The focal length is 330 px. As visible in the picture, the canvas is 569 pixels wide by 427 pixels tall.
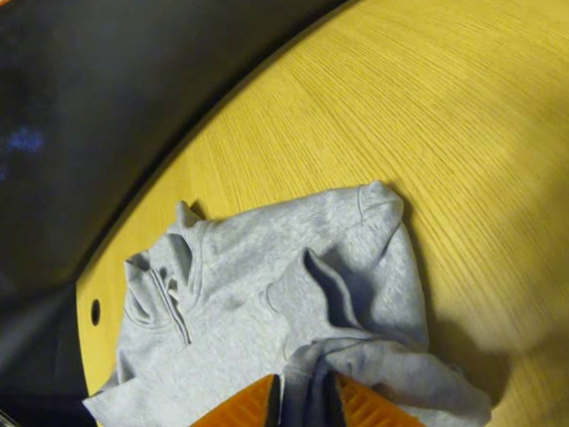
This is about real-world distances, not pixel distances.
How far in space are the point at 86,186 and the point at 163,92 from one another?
0.180 meters

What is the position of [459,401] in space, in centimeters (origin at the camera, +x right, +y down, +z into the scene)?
(7.9, 9.4, 10.4)

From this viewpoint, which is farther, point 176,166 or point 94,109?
point 176,166

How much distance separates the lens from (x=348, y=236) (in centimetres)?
19.5

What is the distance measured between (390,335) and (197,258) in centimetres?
18.9

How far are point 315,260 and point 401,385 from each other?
0.300ft

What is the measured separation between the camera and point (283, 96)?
0.334m

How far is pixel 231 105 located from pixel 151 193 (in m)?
0.189

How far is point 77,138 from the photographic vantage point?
0.302 m

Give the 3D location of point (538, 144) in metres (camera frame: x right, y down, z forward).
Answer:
(0.164, -0.056, 0.155)

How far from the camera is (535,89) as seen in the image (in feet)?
0.530

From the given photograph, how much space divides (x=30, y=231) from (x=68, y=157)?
0.497 ft

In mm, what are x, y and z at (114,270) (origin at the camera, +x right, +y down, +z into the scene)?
(-278, 99, 463)

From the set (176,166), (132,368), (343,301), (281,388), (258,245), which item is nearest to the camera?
(281,388)

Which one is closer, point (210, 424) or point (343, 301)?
point (210, 424)

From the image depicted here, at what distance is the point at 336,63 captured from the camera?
0.982ft

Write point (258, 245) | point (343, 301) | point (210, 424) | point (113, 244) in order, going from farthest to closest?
point (113, 244) > point (258, 245) > point (343, 301) > point (210, 424)

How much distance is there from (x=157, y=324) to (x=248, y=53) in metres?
0.368

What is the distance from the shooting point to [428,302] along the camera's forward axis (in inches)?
6.92

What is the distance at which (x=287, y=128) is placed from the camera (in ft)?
1.018

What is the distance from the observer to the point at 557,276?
0.423ft

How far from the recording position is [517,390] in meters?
0.117
